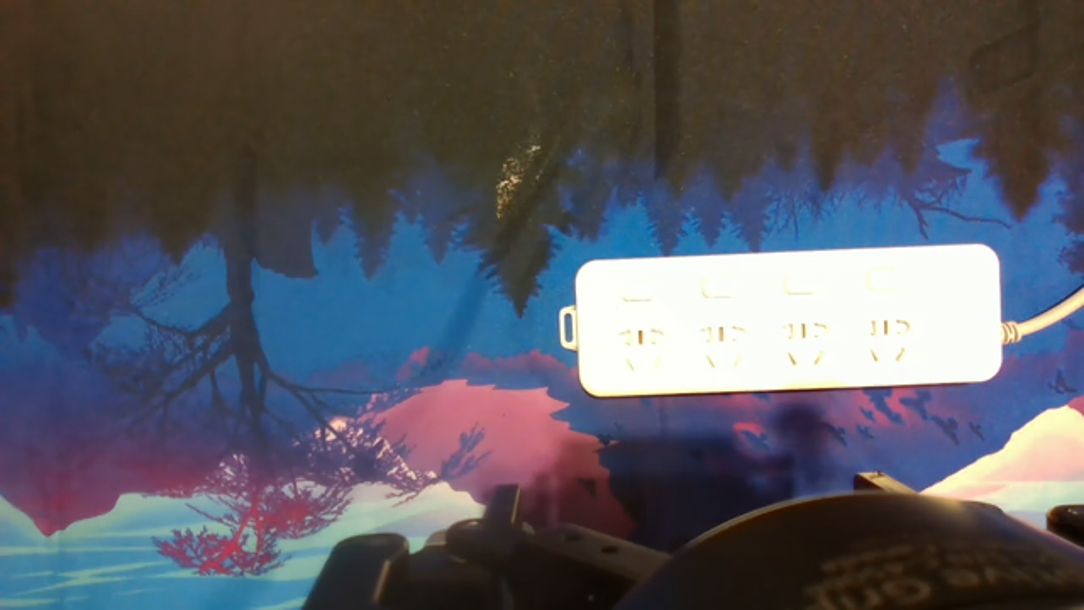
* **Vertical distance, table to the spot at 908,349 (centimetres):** 2.5
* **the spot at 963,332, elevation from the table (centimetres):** 2.5
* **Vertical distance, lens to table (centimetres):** 42.5
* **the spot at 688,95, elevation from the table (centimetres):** 0.0
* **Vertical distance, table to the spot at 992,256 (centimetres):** 2.1
